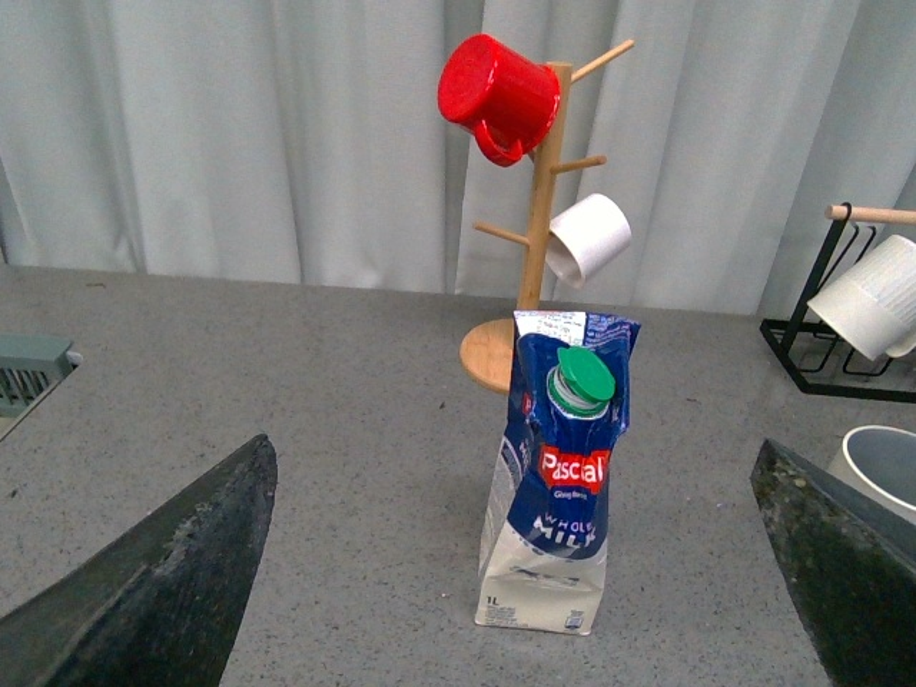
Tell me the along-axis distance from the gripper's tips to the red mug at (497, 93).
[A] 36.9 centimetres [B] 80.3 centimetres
A
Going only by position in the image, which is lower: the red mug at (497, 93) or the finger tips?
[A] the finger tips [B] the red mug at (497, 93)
A
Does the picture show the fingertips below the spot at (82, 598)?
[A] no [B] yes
A
